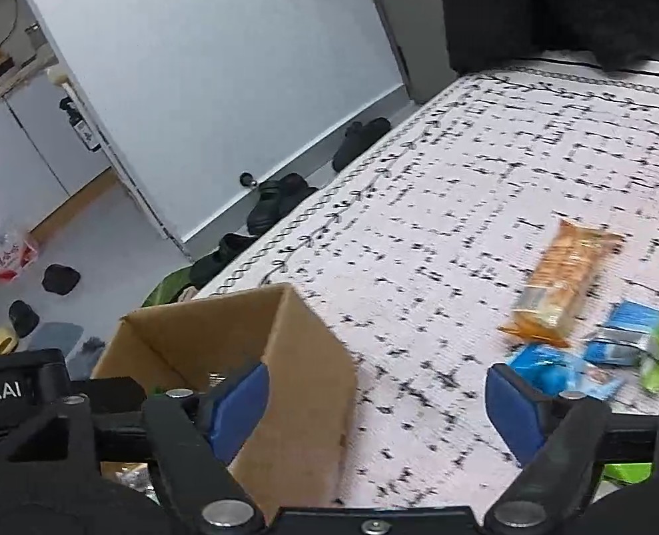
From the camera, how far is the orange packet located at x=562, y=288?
0.282m.
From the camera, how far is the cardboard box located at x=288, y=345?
0.264m.
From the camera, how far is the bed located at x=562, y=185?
0.378m.
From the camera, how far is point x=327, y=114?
1.576m.
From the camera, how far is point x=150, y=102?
1.269m.
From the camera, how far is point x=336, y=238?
0.465m.
